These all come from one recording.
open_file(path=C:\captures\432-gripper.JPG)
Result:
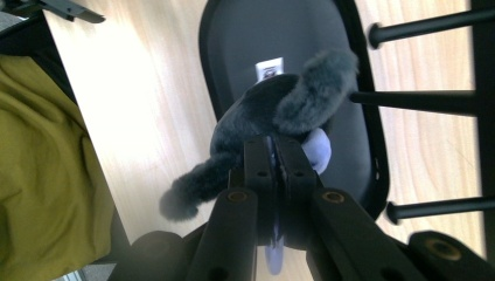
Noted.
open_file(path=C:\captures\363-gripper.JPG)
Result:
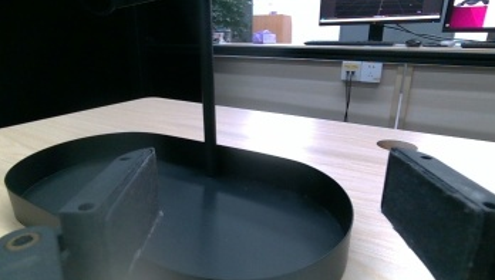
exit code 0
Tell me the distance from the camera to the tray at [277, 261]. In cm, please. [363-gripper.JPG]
19 cm
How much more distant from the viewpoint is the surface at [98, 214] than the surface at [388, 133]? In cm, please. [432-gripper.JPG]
11 cm
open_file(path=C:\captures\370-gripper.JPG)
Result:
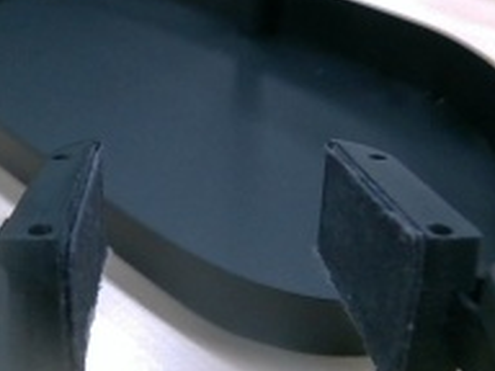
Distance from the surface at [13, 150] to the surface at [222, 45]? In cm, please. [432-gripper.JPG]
31 cm
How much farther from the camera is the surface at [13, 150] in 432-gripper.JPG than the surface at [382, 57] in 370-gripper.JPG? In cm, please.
7 cm
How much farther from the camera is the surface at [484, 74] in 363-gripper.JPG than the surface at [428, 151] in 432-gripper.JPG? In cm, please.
85 cm
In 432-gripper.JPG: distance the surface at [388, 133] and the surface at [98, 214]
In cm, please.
41 cm
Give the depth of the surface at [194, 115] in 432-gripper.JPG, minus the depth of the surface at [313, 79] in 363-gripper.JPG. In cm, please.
-117 cm
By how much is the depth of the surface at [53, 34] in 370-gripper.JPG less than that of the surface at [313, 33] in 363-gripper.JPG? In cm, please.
166 cm
